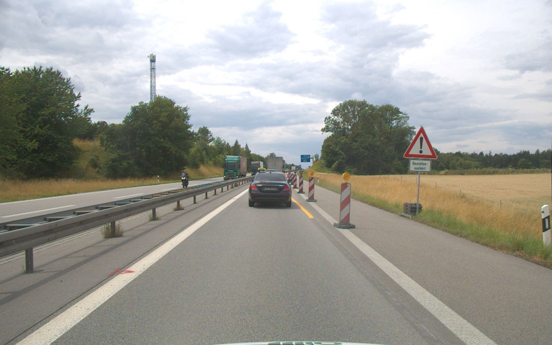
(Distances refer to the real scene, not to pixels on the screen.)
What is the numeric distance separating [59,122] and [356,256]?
206 feet

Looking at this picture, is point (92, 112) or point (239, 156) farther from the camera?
point (239, 156)

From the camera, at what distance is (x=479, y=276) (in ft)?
22.7

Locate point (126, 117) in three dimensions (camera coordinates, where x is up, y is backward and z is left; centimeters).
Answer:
(817, -7594, 2526)

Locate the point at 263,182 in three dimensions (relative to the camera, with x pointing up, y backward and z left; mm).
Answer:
(-530, -19916, 749)

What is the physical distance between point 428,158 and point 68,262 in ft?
38.2

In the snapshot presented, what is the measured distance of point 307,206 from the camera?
2023 cm

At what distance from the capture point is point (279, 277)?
22.0 feet

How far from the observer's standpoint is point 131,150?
77.8 metres

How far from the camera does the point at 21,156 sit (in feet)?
201

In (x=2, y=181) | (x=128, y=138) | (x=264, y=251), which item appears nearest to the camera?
(x=264, y=251)

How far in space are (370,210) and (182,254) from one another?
11336 millimetres

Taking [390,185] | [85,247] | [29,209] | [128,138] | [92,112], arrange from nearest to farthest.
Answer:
1. [85,247]
2. [29,209]
3. [390,185]
4. [92,112]
5. [128,138]

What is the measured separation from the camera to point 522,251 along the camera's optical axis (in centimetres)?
898

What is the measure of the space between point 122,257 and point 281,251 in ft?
9.47

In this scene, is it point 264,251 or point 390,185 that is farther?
point 390,185

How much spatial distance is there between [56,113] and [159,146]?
18.0 meters

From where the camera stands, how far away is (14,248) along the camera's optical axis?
20.8 feet

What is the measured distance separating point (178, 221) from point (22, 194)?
27.0 meters

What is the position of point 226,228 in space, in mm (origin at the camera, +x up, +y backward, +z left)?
(-1489, -12311, 1421)

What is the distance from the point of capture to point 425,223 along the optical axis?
1395 cm

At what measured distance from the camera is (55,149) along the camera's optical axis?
6372cm

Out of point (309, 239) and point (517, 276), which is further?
point (309, 239)
